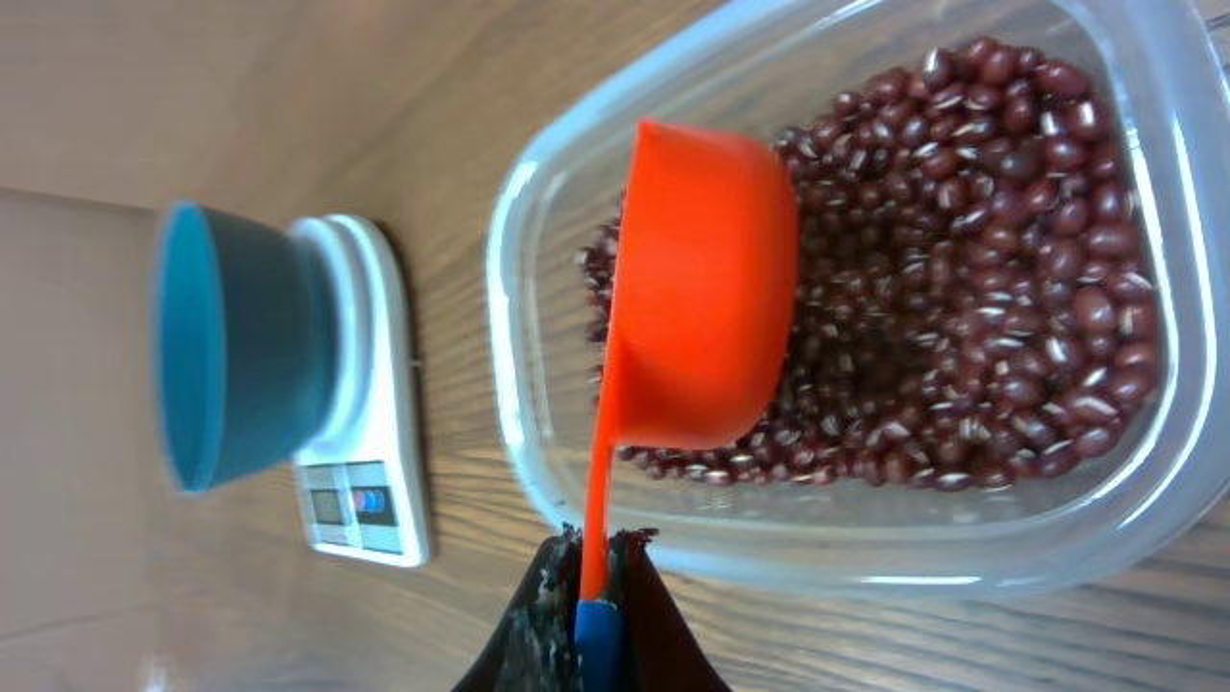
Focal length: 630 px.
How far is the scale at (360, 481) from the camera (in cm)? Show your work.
True size ≈ 21.1 cm
Edge pixels: (336, 217), (366, 557)
Apparent size = √((366 − 336)² + (557 − 217)²) = 341 px
Depth = focal length × true size ÷ apparent size = 630 × 21.1 ÷ 341 = 39.0 cm
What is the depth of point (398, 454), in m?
0.348
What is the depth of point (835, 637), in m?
0.189
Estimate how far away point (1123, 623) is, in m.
0.141
